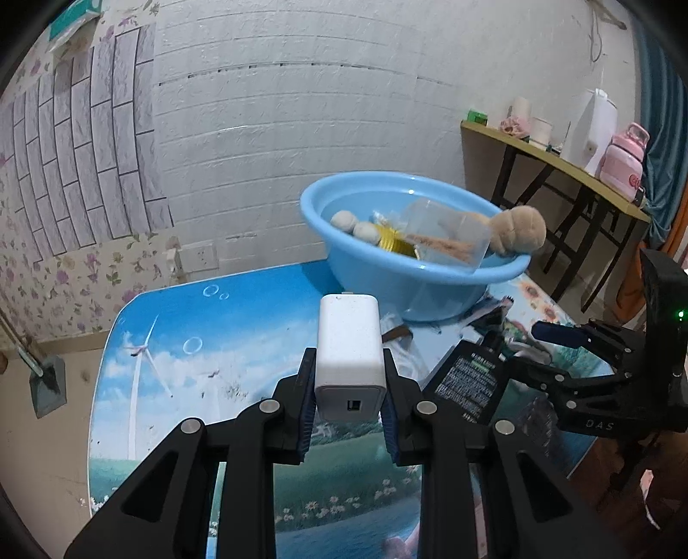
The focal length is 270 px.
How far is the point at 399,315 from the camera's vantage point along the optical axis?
222 millimetres

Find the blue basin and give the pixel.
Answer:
[431,284]

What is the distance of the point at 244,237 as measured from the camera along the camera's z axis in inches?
28.10

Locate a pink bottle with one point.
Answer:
[624, 166]

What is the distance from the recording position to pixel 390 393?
8.4cm

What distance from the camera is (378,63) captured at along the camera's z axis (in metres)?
0.497

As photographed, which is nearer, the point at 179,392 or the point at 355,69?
the point at 179,392

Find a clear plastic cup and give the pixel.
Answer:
[448, 233]

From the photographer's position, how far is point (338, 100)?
54.7cm

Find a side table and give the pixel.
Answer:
(558, 163)

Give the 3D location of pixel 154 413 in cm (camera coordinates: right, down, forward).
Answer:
(-16.1, 10.5, 16.0)

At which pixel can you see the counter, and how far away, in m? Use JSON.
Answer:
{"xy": [194, 336], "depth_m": 0.229}

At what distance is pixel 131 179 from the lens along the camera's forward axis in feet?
1.549

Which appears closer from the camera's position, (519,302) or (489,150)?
(519,302)

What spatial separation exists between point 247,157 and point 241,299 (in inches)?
18.54

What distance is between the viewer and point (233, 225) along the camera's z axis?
2.230 feet

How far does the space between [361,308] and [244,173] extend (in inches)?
24.78

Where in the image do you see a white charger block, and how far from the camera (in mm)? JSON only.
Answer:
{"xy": [349, 357], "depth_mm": 92}

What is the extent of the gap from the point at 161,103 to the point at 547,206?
1.690 m

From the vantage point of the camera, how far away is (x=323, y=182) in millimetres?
300

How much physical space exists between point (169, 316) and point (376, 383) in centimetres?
26.0

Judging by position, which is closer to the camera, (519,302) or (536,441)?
(536,441)

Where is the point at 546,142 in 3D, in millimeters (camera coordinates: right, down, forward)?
(523, -379, 459)
